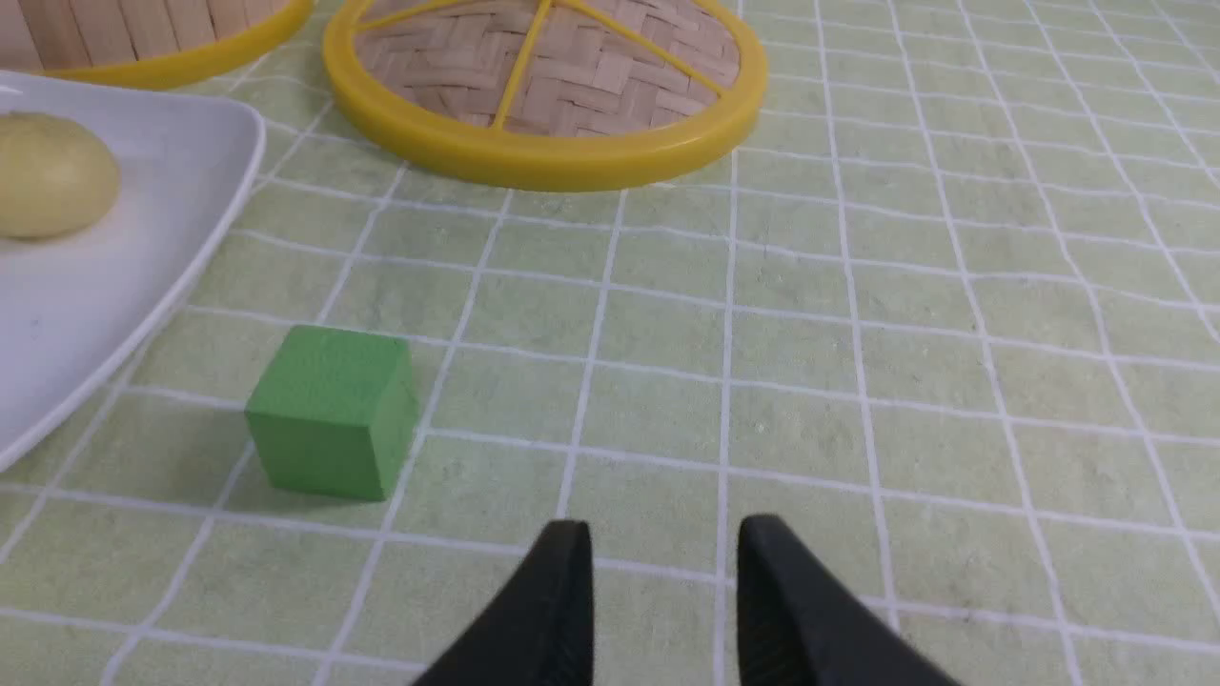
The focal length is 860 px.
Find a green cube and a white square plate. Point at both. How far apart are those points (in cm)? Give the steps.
Green cube: pixel (335, 412), depth ≈ 23.0 cm
White square plate: pixel (115, 285), depth ≈ 30.2 cm
Offset in the image plane ≈ 10.7 cm
Depth offset = 30.2 − 23.0 = 7.2 cm
Total distance = √(offset in the image plane² + depth offset²) = √(10.7² + 7.2²) = 12.9 cm
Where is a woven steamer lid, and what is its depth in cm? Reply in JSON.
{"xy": [544, 85], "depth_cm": 38.9}
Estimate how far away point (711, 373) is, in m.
0.30
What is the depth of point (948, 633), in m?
0.24
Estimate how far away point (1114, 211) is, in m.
0.40
